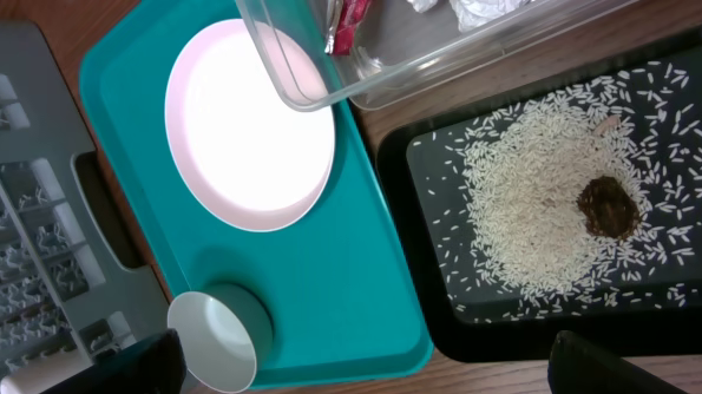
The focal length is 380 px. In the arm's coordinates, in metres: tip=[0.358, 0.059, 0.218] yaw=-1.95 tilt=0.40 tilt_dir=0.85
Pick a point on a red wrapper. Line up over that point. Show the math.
Red wrapper: pixel (342, 45)
Going straight down, the gripper lands at: (475, 179)
Offset right in the picture ≈ -0.091 m
Offset up in the picture ≈ 0.093 m
Picture right, in the arm's axes = (cos(yaw), sin(yaw)) = (cos(-1.95), sin(-1.95)) = (-0.370, -0.929)
Picture up, in the arm's axes = (-sin(yaw), cos(yaw)) = (0.929, -0.370)
Move = offset right × picture right + offset up × picture up = -0.091 × (-0.370, -0.929) + 0.093 × (0.929, -0.370) = (0.120, 0.050) m
Goal = tip + move = (0.358, 0.059) + (0.120, 0.050) = (0.478, 0.109) m
Length of the move = √(0.120² + 0.050²) = 0.130 m
Lined up before the move (within 0.02 m)? 0.130 ≥ 0.02, so no
